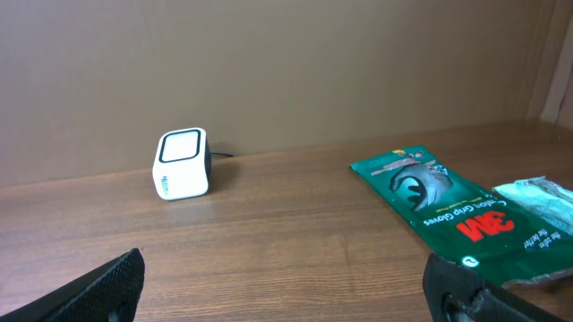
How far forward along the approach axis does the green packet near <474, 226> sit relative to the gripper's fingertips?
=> About 200 mm.
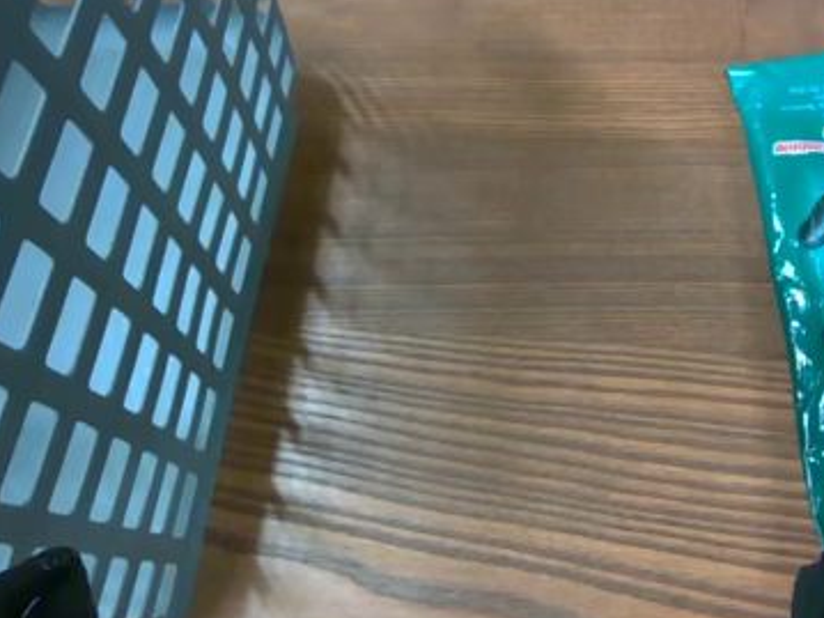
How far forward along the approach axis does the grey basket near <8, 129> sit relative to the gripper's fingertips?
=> About 109 mm.
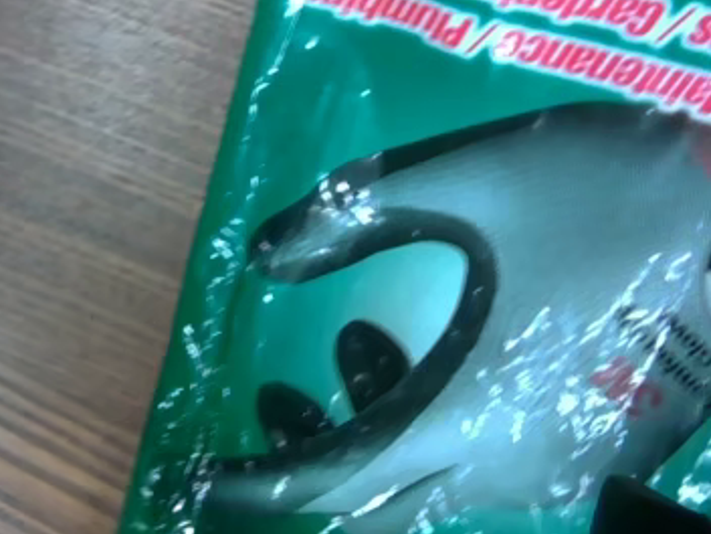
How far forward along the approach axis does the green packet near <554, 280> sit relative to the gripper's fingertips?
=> About 40 mm.
